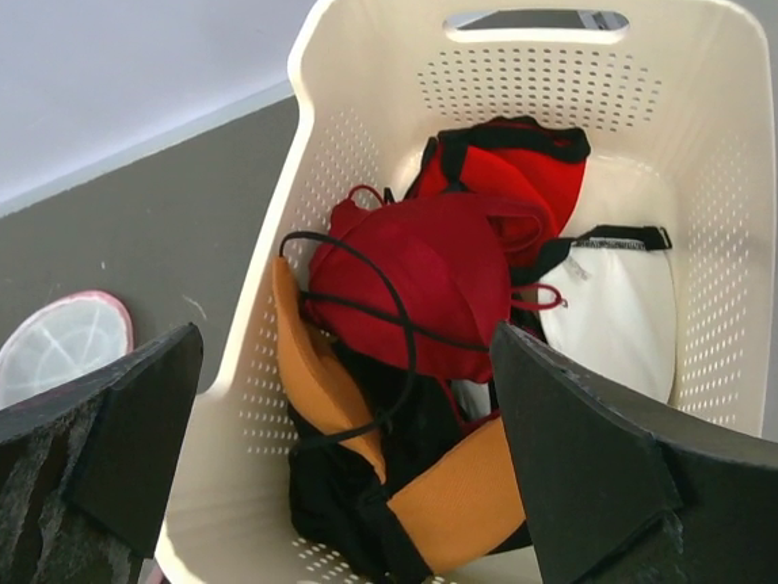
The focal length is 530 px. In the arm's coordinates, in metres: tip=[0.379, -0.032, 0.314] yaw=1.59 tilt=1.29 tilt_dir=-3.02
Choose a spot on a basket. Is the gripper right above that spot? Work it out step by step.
Basket: pixel (677, 92)
Where the gripper would land: (450, 415)
Error right in the image ≈ 0.160 m
Error up in the image ≈ 0.195 m
Image right, in the arm's axes = (cos(yaw), sin(yaw)) = (cos(1.59), sin(1.59)) = (-0.019, 1.000)
Image up, in the arm's axes = (-sin(yaw), cos(yaw)) = (-1.000, -0.019)
Move = error right · image right + error up · image up = 0.160 · (-0.019, 1.000) + 0.195 · (-1.000, -0.019) = (-0.198, 0.156) m
Target = tip + move = (0.379, -0.032) + (-0.198, 0.156) = (0.181, 0.124) m
Distance to move = √((-0.198)² + 0.156²) = 0.252 m
Lined up (within 0.02 m)? 0.252 ≥ 0.02, so no
